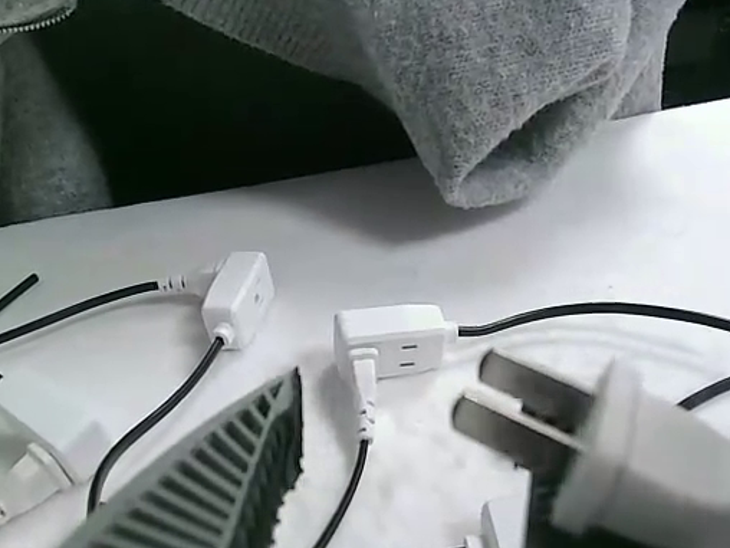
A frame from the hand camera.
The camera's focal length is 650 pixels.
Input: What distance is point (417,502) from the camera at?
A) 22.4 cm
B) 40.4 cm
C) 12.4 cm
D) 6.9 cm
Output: A) 22.4 cm
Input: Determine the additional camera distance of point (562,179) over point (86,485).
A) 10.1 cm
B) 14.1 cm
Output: B) 14.1 cm
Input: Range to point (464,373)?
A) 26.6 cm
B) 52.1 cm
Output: A) 26.6 cm
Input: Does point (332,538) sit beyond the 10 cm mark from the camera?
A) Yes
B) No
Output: A) Yes
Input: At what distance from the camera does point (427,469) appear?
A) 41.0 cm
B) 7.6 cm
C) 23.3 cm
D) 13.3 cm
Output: C) 23.3 cm
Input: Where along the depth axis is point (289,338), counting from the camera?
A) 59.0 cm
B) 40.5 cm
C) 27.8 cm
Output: C) 27.8 cm
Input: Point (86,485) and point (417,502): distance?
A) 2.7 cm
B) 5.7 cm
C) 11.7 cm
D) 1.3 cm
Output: C) 11.7 cm
